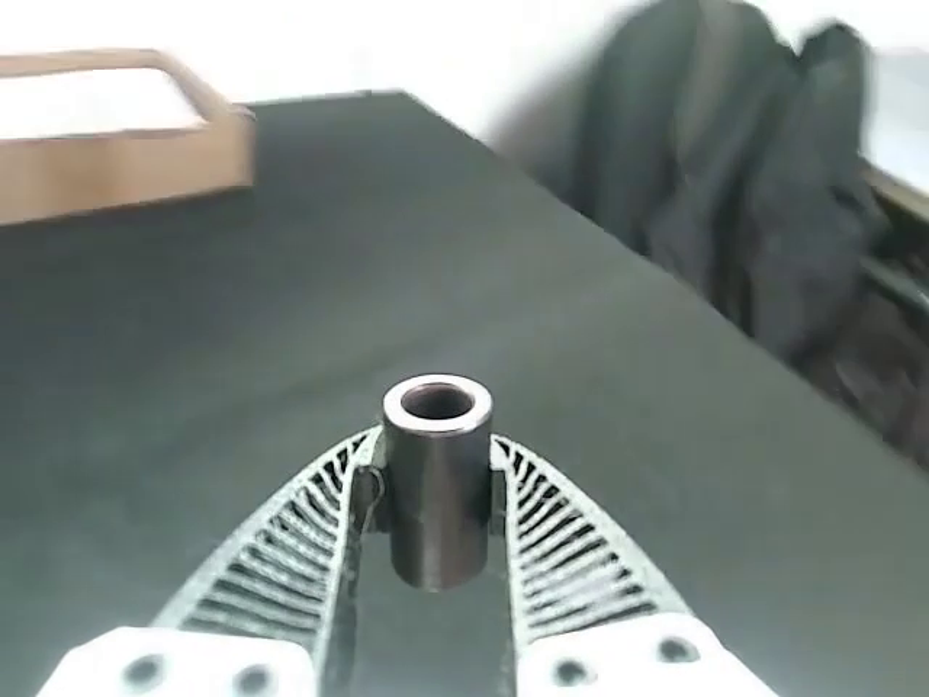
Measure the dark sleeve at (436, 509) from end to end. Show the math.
Real size ≈ 4.2 cm
Opposite edges: (435, 590), (438, 375)
Size in the image = √((438 − 435)² + (590 − 375)²) = 215 px
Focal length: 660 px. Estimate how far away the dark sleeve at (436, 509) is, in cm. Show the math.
Depth = focal length × real size / size in the image = 660 × 4.2 / 215 = 12.9 cm
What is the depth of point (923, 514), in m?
0.41
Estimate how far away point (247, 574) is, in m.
0.09
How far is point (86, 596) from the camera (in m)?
0.26
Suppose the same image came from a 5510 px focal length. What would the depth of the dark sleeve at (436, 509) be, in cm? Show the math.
Depth = focal length × real size / size in the image = 5510 × 4.2 / 215 = 107.6 cm
